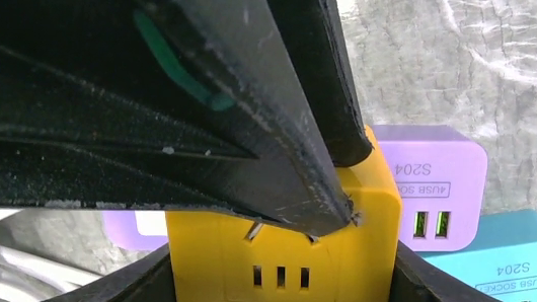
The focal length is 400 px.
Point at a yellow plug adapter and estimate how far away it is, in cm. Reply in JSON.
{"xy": [266, 293], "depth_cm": 10.8}
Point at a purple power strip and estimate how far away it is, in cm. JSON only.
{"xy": [438, 166], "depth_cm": 15.9}
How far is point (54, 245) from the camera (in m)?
0.206
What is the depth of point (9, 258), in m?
0.203
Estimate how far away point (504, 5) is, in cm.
16.7
